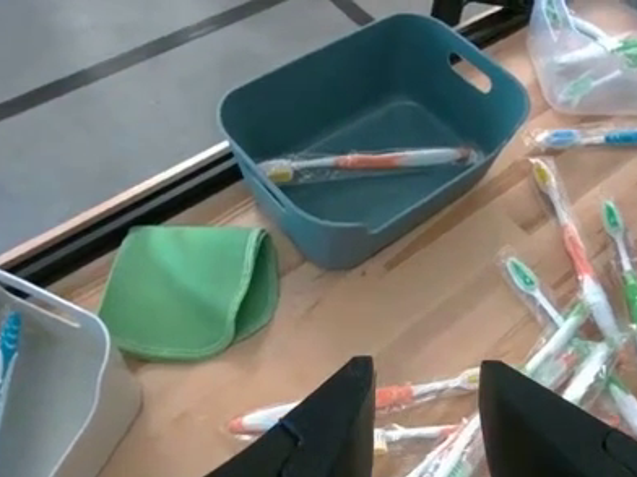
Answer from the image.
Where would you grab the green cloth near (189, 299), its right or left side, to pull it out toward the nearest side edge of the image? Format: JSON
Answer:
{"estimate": "left"}
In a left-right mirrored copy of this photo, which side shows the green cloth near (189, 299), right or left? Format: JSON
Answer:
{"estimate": "right"}
